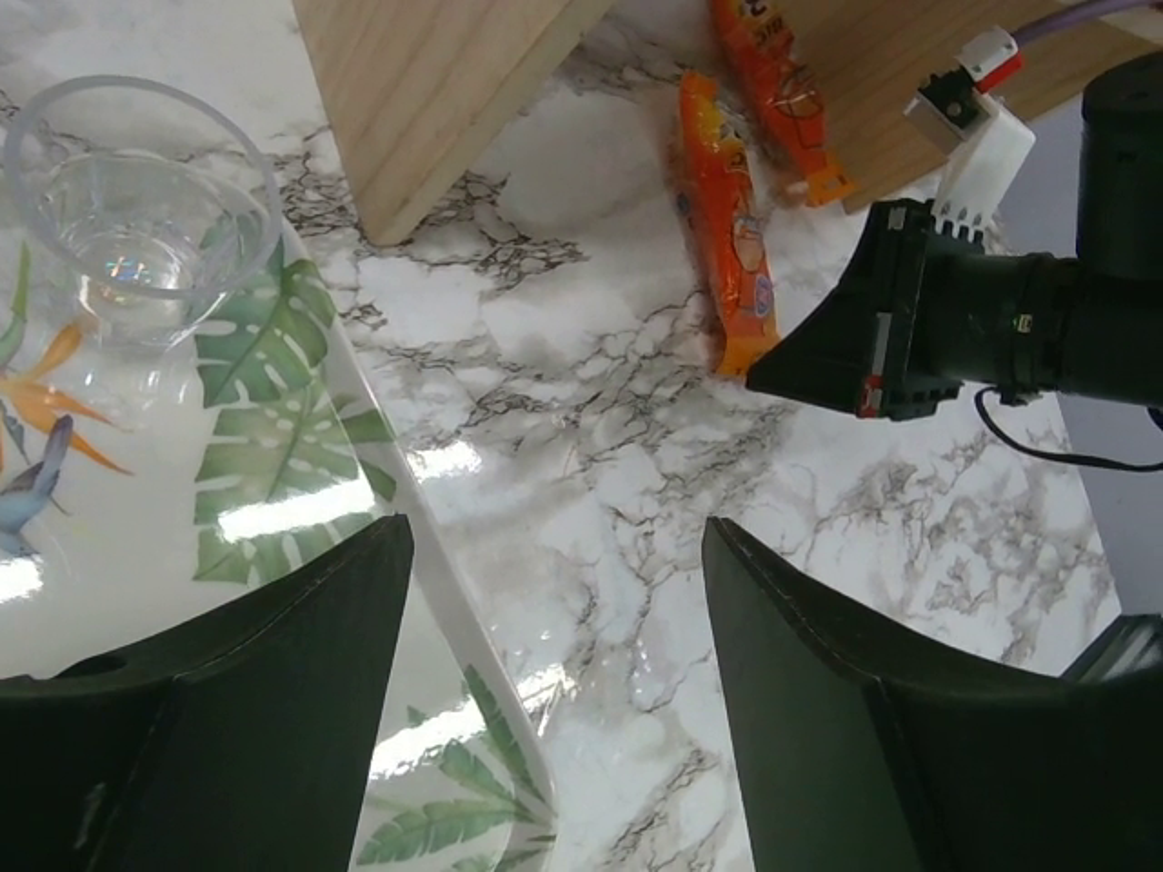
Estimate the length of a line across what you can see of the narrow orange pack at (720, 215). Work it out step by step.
True size ≈ 17.1 cm
Edge pixels: (691, 72), (750, 364)
Size in the image = √((750 − 691)² + (364 − 72)²) = 298 px
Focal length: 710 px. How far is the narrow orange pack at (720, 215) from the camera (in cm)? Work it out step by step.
Distance from the camera = focal length × true size / size in the image = 710 × 17.1 / 298 = 40.7 cm
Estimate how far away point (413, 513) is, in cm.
27.8
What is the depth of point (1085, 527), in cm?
68.3
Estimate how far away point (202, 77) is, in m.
0.28
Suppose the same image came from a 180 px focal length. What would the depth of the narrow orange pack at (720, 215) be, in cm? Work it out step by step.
Distance from the camera = focal length × true size / size in the image = 180 × 17.1 / 298 = 10.3 cm
